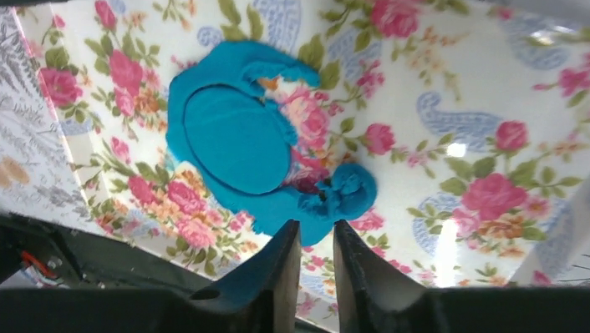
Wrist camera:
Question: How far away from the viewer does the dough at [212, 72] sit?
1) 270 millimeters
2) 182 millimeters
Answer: 2)

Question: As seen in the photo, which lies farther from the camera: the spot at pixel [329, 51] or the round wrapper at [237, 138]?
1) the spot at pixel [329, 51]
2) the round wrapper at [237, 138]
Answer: 2)

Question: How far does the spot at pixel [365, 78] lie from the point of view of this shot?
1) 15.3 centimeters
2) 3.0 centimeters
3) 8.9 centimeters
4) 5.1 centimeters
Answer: 1)

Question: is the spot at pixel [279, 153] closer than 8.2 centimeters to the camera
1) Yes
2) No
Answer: 2)

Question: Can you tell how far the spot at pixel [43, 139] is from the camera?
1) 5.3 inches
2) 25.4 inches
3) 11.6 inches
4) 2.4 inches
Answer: 3)

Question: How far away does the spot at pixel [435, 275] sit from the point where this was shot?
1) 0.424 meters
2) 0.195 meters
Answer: 2)

